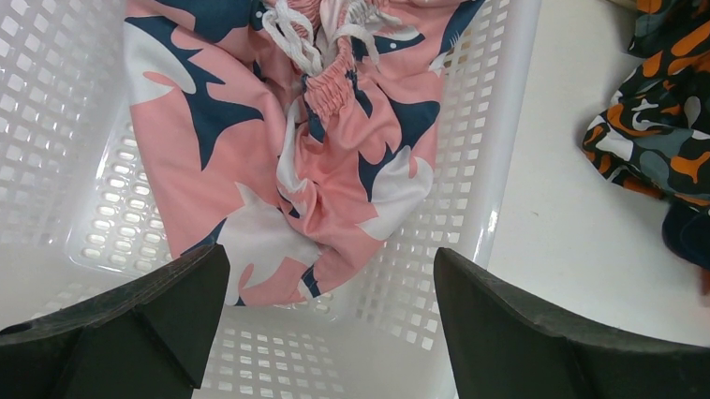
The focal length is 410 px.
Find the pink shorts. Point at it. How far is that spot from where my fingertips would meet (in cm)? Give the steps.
Where the fingertips would meet: at (328, 254), depth ≈ 14.9 cm
Pink shorts: at (314, 167), depth ≈ 26.9 cm
Forward = object depth − fingertip depth = 26.9 − 14.9 = 12.0 cm
Right of the fingertips ≈ -1.3 cm
Down from the fingertips ≈ -4.4 cm
Straight-line distance = √(forward² + right² + down²) = √(12.0² + (-1.3)² + (-4.4)²) = 12.8 cm
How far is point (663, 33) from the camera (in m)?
0.39
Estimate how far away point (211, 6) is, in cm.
20.8
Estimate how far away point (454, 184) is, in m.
0.25
